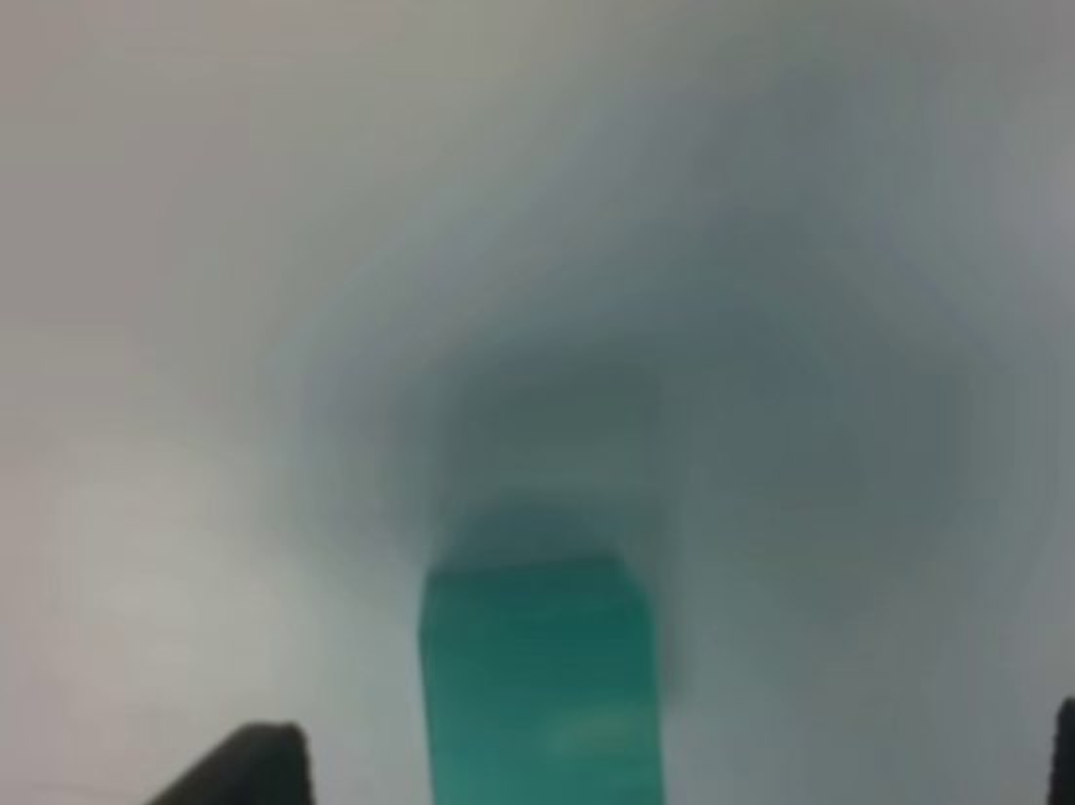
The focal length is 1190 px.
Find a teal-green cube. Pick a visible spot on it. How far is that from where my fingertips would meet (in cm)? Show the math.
Where the fingertips would meet: at (653, 765), depth ≈ 12.0 cm
Teal-green cube: at (535, 651), depth ≈ 19.8 cm
Ahead = object depth − fingertip depth = 19.8 − 12.0 = 7.8 cm
Right of the fingertips ≈ -1.8 cm
Down from the fingertips ≈ 0.1 cm
Straight-line distance = √(ahead² + right² + down²) = √(7.8² + (-1.8)² + 0.1²) = 8.0 cm
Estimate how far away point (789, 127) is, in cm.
23.6
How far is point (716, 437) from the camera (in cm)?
23.9
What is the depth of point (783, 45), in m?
0.234
